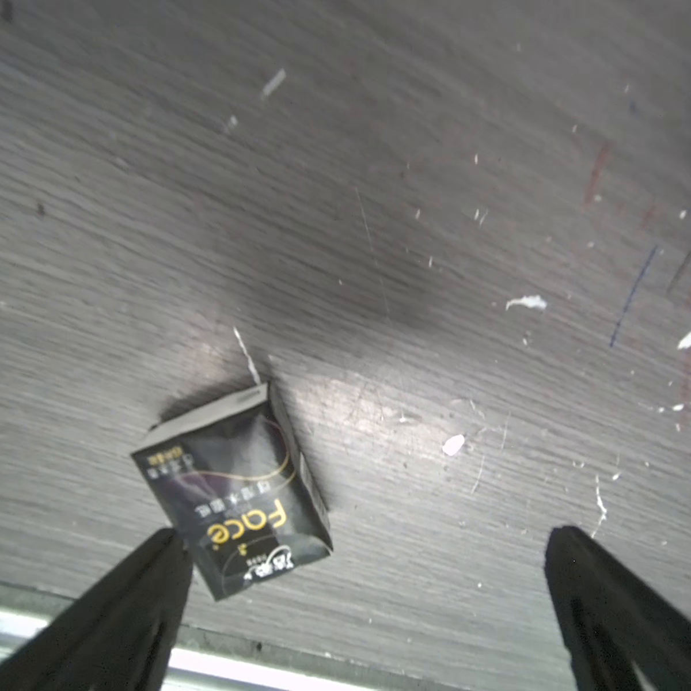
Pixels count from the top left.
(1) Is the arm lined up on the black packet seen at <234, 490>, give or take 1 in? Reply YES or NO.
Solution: NO
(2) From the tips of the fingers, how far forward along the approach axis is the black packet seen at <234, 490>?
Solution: Approx. 0.028 m.
